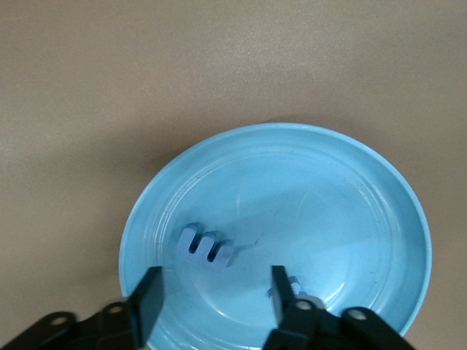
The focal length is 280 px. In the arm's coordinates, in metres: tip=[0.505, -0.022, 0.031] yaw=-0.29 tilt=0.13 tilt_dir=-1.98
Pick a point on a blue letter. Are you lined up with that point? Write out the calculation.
Blue letter: pixel (206, 248)
Where the gripper would land: (219, 254)
Error right in the picture ≈ -0.009 m
Error up in the picture ≈ 0.005 m
Picture right, in the arm's axes = (cos(yaw), sin(yaw)) = (cos(-0.29), sin(-0.29)) = (0.958, -0.286)
Picture up, in the arm's axes = (-sin(yaw), cos(yaw)) = (0.286, 0.958)
Move = error right × picture right + error up × picture up = -0.009 × (0.958, -0.286) + 0.005 × (0.286, 0.958) = (-0.007, 0.007) m
Target = tip + move = (0.505, -0.022) + (-0.007, 0.007) = (0.498, -0.015) m
Distance to move = √((-0.007)² + 0.007²) = 0.010 m
Lined up (within 0.02 m)? 0.010 < 0.02, so yes
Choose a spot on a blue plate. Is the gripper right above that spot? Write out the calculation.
Blue plate: pixel (379, 182)
Where the gripper would land: (219, 254)
Error right in the picture ≈ 0.099 m
Error up in the picture ≈ 0.052 m
Picture right, in the arm's axes = (cos(yaw), sin(yaw)) = (cos(-0.29), sin(-0.29)) = (0.958, -0.286)
Picture up, in the arm's axes = (-sin(yaw), cos(yaw)) = (0.286, 0.958)
Move = error right × picture right + error up × picture up = 0.099 × (0.958, -0.286) + 0.052 × (0.286, 0.958) = (0.110, 0.022) m
Target = tip + move = (0.505, -0.022) + (0.110, 0.022) = (0.615, 0.000) m
Distance to move = √(0.110² + 0.022²) = 0.112 m
Lined up (within 0.02 m)? 0.112 ≥ 0.02, so no
